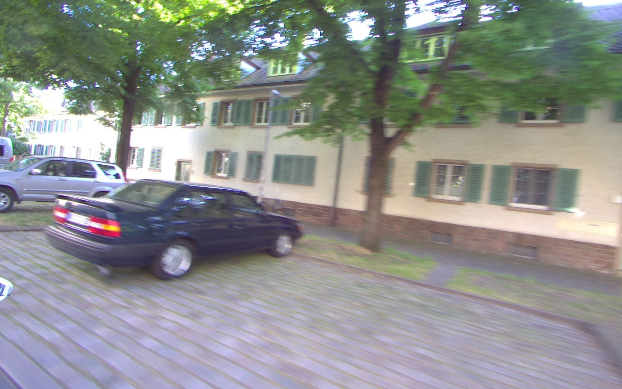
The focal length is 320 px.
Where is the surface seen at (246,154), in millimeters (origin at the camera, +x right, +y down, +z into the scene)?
(-3534, -2531, 17199)

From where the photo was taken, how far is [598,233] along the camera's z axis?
9.90 meters

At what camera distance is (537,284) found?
7.15 meters

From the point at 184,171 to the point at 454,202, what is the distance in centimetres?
1562

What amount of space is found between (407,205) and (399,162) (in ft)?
5.57

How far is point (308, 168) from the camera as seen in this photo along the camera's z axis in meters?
15.1

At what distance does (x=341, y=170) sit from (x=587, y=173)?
8.52m

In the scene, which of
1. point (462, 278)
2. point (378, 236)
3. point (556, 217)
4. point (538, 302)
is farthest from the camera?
point (556, 217)

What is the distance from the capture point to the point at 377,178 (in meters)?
8.24

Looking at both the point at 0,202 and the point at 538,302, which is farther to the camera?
the point at 0,202

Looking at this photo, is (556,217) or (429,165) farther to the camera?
(429,165)

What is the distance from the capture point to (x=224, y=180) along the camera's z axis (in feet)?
58.9

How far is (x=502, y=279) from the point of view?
7.15m

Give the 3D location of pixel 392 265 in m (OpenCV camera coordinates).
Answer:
(1.79, 1.34, 7.15)

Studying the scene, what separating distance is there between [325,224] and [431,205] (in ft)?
15.2

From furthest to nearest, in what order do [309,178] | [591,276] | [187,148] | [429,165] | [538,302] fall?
[187,148] > [309,178] > [429,165] > [591,276] > [538,302]

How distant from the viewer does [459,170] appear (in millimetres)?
12327

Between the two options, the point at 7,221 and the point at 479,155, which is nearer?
the point at 7,221

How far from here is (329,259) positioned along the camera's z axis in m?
7.25

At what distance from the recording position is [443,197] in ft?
40.5

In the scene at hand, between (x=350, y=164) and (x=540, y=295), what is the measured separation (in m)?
9.13

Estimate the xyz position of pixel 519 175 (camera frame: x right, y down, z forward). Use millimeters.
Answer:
(7275, -920, 11224)

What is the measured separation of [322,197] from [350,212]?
60.7 inches
